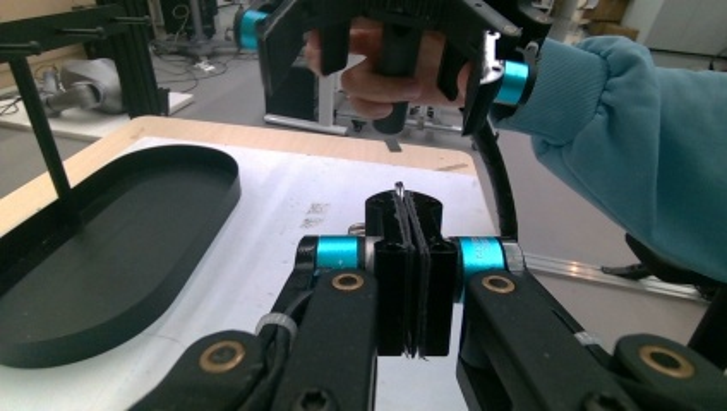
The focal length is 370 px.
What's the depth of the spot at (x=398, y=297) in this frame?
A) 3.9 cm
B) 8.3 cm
B) 8.3 cm
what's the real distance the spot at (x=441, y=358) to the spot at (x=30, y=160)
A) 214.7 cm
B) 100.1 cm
A) 214.7 cm
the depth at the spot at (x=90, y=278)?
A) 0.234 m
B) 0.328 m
B) 0.328 m
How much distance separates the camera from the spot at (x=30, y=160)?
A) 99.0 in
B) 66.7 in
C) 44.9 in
B) 66.7 in
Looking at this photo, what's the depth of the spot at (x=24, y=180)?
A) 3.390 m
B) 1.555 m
B) 1.555 m
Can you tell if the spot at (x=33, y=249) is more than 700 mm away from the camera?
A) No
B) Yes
A) No
